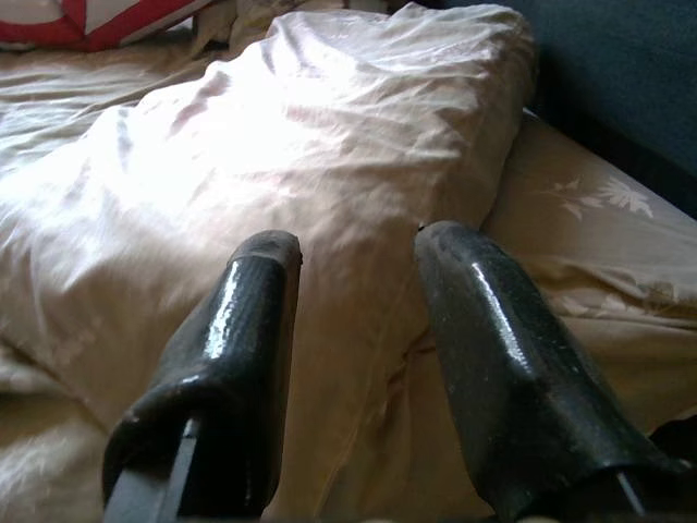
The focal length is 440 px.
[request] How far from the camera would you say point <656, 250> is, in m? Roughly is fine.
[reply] 0.38 m
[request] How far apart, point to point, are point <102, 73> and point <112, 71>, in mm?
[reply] 17 mm
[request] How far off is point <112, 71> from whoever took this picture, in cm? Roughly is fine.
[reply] 79 cm
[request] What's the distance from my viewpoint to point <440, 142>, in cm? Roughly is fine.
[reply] 31 cm
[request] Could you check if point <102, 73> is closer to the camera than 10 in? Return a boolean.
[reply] False
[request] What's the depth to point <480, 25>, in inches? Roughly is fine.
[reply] 19 in
